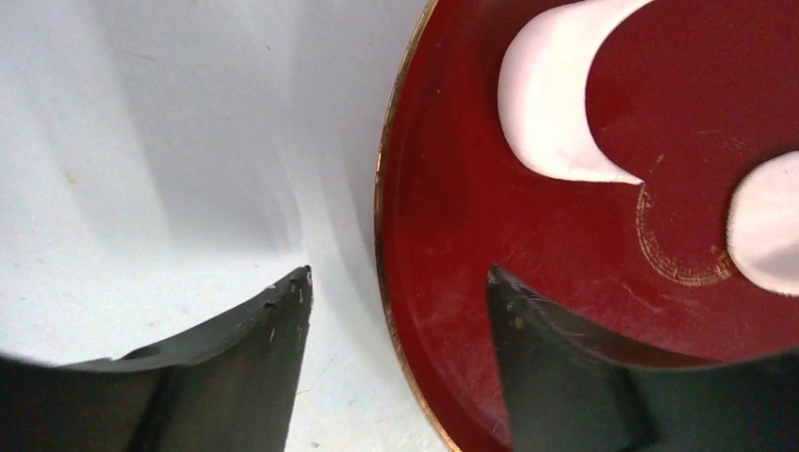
Camera's-eye view: which sideways move, left or right, would risk hitting the neat round dumpling wrapper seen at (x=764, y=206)? right
Swinging the camera to the right, is the neat round dumpling wrapper lost from view earlier or later than the middle of the current shot? later
